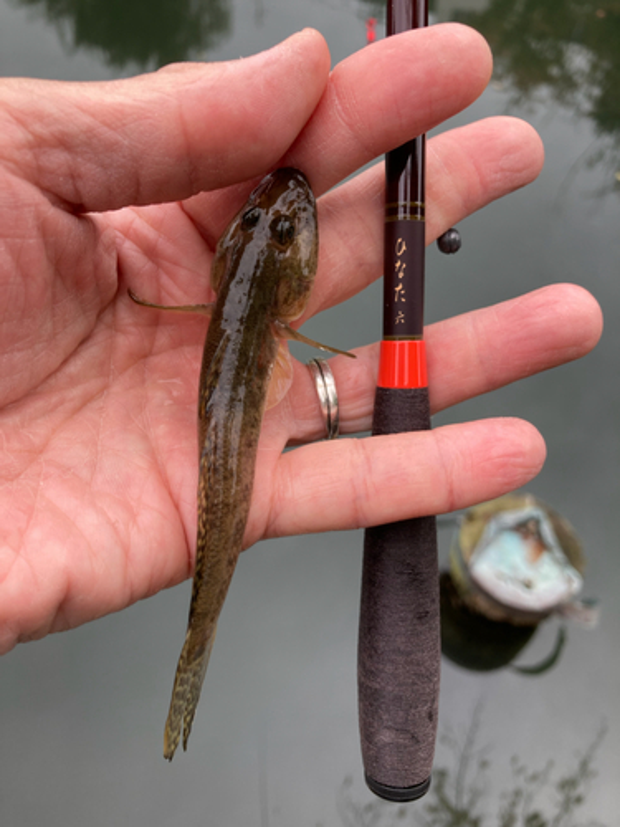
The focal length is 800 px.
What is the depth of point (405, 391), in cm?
19.1
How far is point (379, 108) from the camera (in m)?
0.173
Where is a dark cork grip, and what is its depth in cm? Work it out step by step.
Pixel: (399, 632)
Edge pixels: (399, 798), (402, 391)
Apparent size = sqrt((402 - 399)**2 + (798 - 391)**2) = 407 px
True size ~ 9.4 cm
Distance = focal length * true size / apparent size = 800 * 9.4 / 407 = 18.5 cm
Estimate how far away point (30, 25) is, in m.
0.250
